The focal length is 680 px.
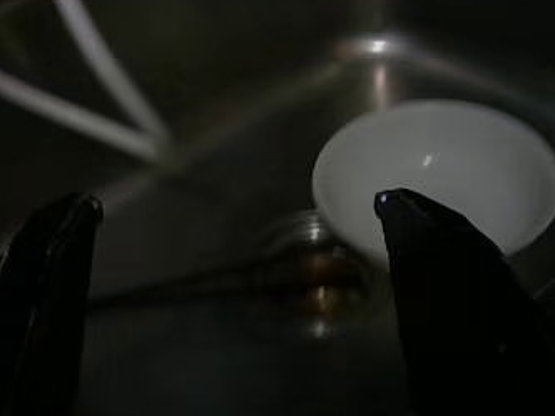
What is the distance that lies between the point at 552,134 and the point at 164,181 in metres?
0.289

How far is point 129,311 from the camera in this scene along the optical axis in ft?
1.479

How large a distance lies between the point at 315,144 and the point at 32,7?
241mm

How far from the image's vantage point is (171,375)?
1.379 feet

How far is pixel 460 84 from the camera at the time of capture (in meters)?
0.559

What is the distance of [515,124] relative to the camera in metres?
0.482

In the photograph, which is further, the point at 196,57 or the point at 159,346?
the point at 196,57

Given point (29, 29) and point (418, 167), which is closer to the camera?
point (29, 29)

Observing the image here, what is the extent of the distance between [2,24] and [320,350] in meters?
0.279

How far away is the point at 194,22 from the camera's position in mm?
495

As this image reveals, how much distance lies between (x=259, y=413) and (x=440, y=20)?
13.57 inches

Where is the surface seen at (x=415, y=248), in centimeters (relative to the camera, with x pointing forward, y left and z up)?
(10.0, -1.9, -0.5)

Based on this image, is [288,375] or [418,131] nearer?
[288,375]

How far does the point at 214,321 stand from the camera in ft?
1.467

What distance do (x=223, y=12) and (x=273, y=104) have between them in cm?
9.2

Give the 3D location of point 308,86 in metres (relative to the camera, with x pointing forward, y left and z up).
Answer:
(0.576, -0.026, 0.103)

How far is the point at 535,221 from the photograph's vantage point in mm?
438

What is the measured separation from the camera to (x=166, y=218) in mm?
502

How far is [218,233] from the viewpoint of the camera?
49.5 cm

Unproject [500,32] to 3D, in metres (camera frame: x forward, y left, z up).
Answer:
(0.539, -0.171, 0.136)

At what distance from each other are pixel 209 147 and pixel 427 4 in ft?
0.698
